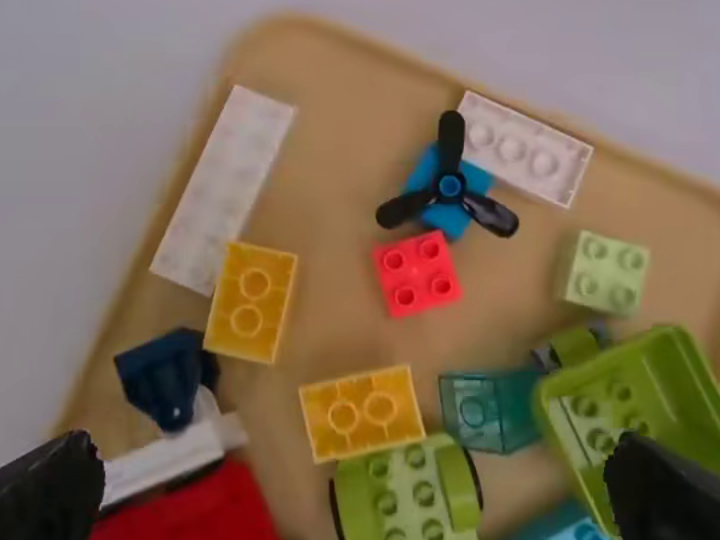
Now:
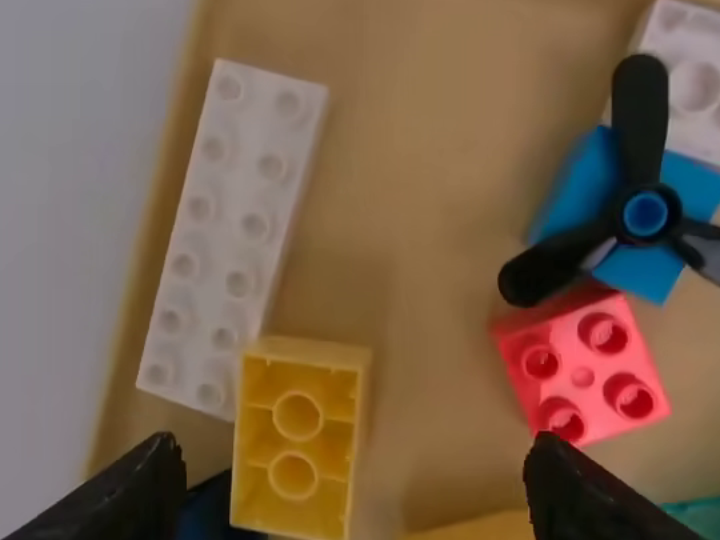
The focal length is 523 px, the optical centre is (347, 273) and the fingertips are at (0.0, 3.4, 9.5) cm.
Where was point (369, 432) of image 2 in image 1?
[294, 314]
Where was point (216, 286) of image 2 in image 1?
[214, 208]
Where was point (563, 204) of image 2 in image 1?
[413, 179]
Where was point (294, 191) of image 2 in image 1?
[270, 159]
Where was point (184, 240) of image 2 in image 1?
[199, 179]
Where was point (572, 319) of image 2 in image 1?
[412, 241]
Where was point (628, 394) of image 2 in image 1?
[439, 281]
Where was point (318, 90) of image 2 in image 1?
[291, 109]
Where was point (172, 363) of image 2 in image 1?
[177, 253]
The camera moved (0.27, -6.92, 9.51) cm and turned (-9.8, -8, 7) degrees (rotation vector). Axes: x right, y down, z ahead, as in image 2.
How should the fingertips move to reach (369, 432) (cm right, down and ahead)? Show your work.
Same point in image 1: (294, 314)
Lens distortion: small
Without the rotation = (294, 314) rotated by (9.8, 8, -7) degrees = (367, 226)
Shift in y = 226 − 432 = -206 px
Pixels from centre = 226 − 273 = -47 px
Depth = (focal length × move down − pixels from centre × move ahead) ÷ shift = (523 × (-6.92) − (-47) × 9.51) ÷ (-206) = (-3619.16 − (-446.97)) ÷ (-206) = -3172.19 ÷ (-206) = 15.4 cm
Right of the camera = (x − centre x) × depth ÷ focal length = (369 − 347) × 15.4 ÷ 523 = 0.6 cm
Down from the camera = (y − centre y) × depth ÷ focal length = (432 − 273) × 15.4 ÷ 523 = 4.7 cm
Offset = (right, down, depth) − fingertips = (0.6, 4.7, 15.4) − (0.0, 3.4, 9.5) = (0.6, 1.3, 5.9) cm
Would closing now pinch that exact spot? no
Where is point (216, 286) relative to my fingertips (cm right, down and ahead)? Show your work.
Same point in image 1: (214, 208)
Lens distortion: small
Without the rotation = (214, 208) rotated by (9.8, 8, -7) degrees = (274, 130)
Shift in y = 130 − 286 = -156 px
Pixels from centre = 130 − 273 = -143 px
Depth = (focal length × move down − pixels from centre × move ahead) ÷ shift = (523 × (-6.92) − (-143) × 9.51) ÷ (-156) = (-3619.16 − (-1359.93)) ÷ (-156) = -2259.23 ÷ (-156) = 14.5 cm
Right of the camera = (x − centre x) × depth ÷ focal length = (216 − 347) × 14.5 ÷ 523 = -3.6 cm
Down from the camera = (y − centre y) × depth ÷ focal length = (286 − 273) × 14.5 ÷ 523 = 0.4 cm
Offset = (right, down, depth) − fingertips = (-3.6, 0.4, 14.5) − (0.0, 3.4, 9.5) = (-3.6, -3.0, 5.0) cm
Would closing now pinch that exact spot? no
